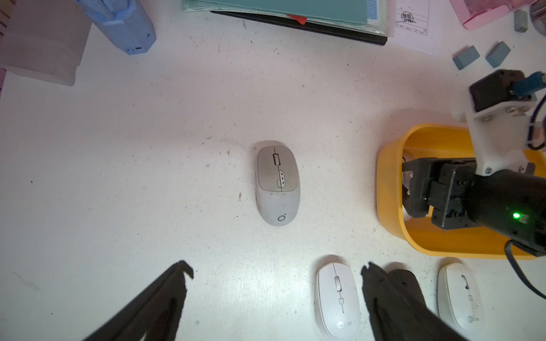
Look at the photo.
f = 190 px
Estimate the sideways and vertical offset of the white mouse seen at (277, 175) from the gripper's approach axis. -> Right by 0.2 in; down by 1.5 in
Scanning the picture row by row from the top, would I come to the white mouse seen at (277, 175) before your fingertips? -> Yes
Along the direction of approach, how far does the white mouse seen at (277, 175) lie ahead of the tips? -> 6.4 in
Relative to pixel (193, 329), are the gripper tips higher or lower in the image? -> Higher
